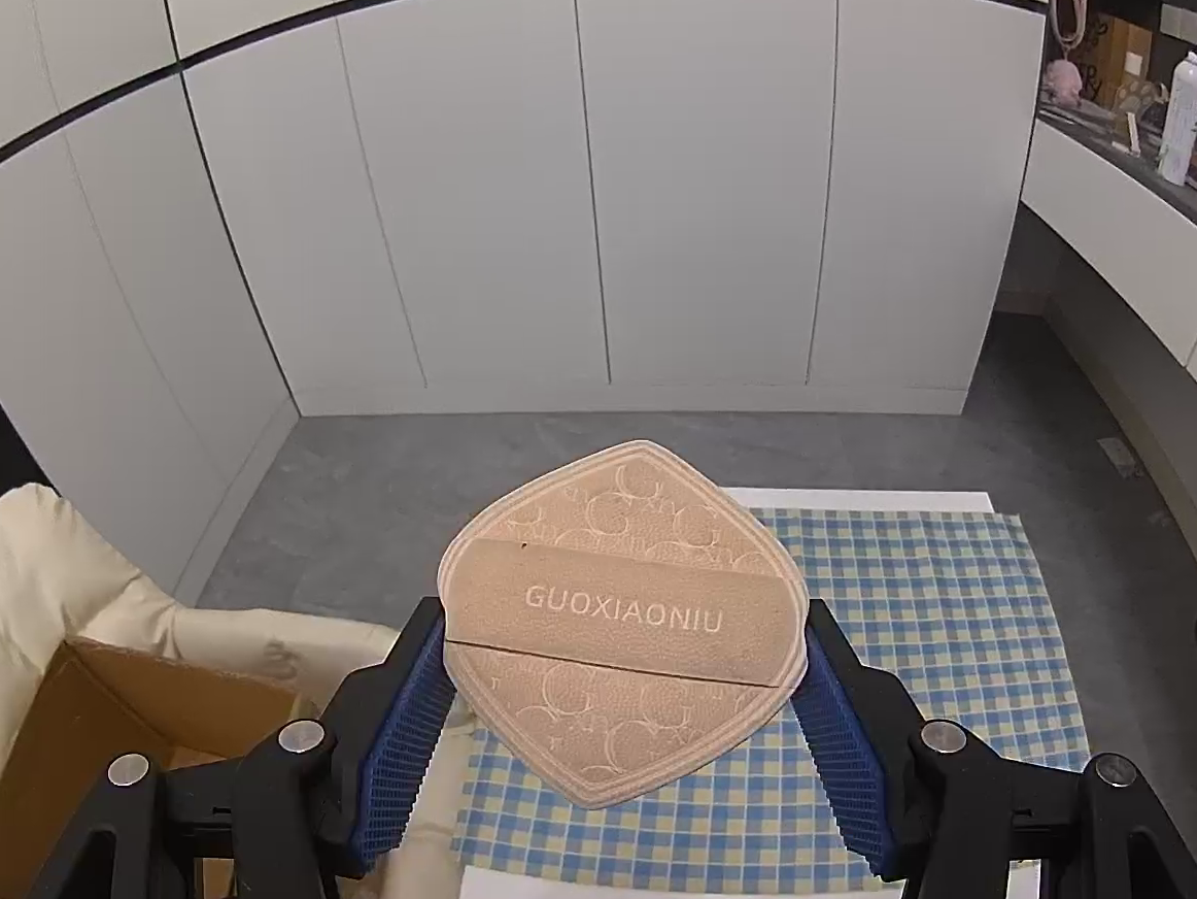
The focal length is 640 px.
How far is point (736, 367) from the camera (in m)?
1.449
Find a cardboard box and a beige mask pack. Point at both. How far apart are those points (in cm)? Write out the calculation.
Cardboard box: at (98, 705), depth ≈ 43.1 cm
Beige mask pack: at (624, 617), depth ≈ 10.6 cm
Offset across the image ≈ 55.5 cm
Depth offset = 43.1 − 10.6 = 32.5 cm
Total distance = √(offset across the image² + depth offset²) = √(55.5² + 32.5²) = 64.3 cm
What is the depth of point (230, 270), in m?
1.304
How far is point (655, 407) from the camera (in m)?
1.553
